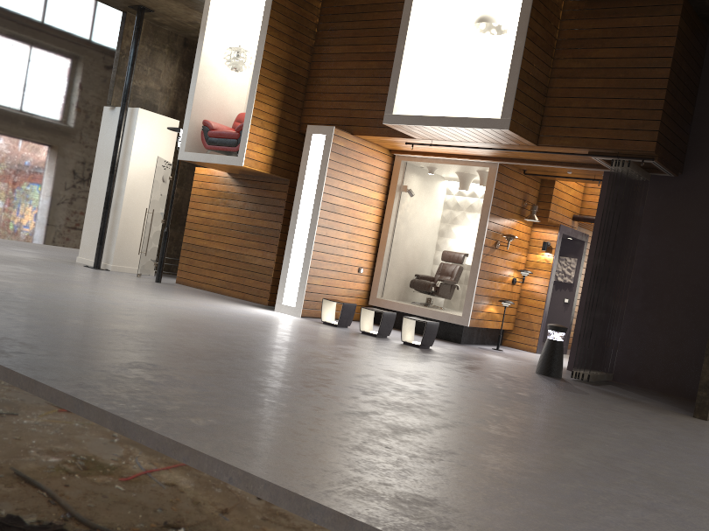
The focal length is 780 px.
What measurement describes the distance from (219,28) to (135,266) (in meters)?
5.00

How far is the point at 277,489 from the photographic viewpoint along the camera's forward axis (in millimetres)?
3521

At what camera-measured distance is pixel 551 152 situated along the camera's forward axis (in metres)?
10.7

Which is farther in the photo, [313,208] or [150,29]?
[150,29]

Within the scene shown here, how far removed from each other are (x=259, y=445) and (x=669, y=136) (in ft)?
26.4

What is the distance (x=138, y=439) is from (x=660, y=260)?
8.86 metres

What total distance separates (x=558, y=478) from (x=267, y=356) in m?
3.53

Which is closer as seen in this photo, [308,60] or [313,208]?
[313,208]

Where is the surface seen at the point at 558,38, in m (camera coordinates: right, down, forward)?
(2.81, -3.12, 10.75)

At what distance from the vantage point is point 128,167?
15.0 meters

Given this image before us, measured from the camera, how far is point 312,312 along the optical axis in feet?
41.3

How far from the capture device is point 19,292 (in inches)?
354

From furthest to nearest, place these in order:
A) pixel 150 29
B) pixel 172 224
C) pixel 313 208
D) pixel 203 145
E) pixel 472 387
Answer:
pixel 172 224 → pixel 150 29 → pixel 203 145 → pixel 313 208 → pixel 472 387

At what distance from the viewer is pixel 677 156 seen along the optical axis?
34.8 ft

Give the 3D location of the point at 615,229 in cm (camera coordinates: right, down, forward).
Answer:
(350, -48, 1041)

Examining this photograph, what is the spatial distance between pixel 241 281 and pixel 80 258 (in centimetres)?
396

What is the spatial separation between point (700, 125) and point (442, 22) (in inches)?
158

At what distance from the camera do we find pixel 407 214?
552 inches

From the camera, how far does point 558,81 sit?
10.7 meters

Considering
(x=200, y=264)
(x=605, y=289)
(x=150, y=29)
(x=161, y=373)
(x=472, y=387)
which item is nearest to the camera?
(x=161, y=373)

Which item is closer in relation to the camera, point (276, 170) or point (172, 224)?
point (276, 170)

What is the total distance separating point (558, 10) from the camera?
35.0 feet

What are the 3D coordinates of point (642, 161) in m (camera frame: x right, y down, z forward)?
(3.69, -1.33, 9.98)
